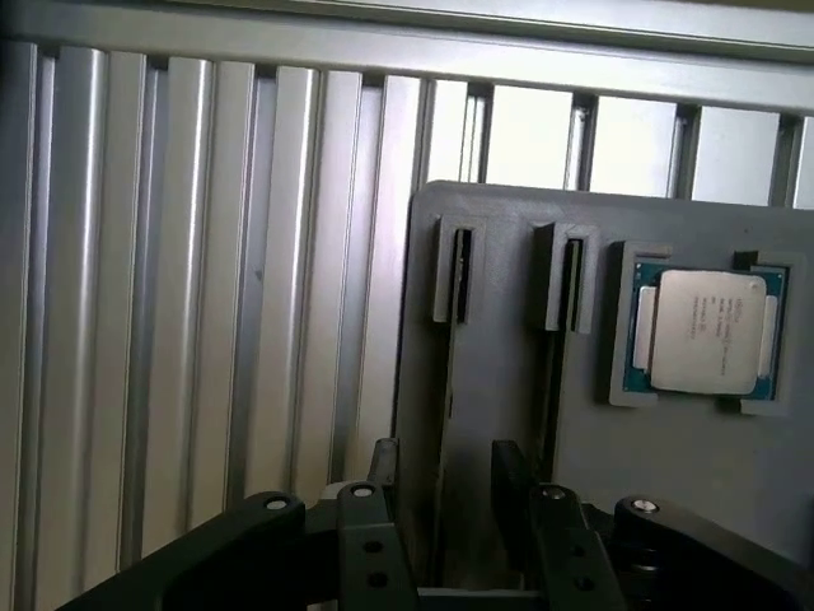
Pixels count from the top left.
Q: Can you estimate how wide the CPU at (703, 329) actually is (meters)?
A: 0.054 m wide.
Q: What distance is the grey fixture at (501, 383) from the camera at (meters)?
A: That's 0.184 m.
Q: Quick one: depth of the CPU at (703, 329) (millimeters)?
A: I'd estimate 170 mm.
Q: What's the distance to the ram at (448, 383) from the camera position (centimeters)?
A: About 17.7 cm from the camera.
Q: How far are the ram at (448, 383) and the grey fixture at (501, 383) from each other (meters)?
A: Looks like 0.021 m.
